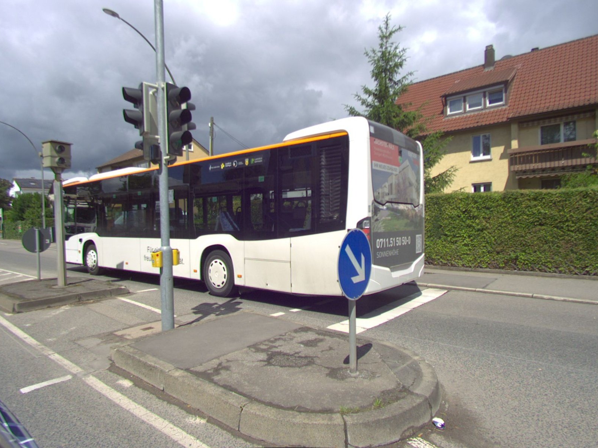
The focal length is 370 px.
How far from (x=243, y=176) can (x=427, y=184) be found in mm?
3286

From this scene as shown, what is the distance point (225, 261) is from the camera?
7.30m

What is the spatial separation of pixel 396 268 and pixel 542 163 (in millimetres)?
17151

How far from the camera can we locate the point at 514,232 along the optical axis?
30.6ft

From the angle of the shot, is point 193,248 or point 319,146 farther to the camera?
point 193,248

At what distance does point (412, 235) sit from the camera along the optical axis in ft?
18.0

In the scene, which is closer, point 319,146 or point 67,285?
point 319,146

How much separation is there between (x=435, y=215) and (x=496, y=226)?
4.35m

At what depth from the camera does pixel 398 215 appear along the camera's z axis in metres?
5.20

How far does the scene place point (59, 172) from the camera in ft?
26.4

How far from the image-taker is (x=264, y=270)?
6620 millimetres

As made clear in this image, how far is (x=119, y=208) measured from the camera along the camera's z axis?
11148 mm

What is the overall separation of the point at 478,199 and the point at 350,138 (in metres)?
5.74

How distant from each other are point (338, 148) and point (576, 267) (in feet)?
22.0

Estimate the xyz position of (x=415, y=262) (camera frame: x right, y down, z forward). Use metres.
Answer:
(1.73, 0.55, 5.56)

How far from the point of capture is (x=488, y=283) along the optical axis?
8147 millimetres

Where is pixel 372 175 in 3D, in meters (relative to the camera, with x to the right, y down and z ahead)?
(1.04, -0.67, 5.33)

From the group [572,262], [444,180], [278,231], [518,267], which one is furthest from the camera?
[518,267]

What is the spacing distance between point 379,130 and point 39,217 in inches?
1569

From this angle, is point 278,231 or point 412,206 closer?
point 412,206

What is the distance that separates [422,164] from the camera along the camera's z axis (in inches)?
234

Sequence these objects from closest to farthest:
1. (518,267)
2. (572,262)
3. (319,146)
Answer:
1. (319,146)
2. (572,262)
3. (518,267)

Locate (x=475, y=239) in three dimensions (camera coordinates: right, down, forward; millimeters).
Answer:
(4651, 402, 9906)
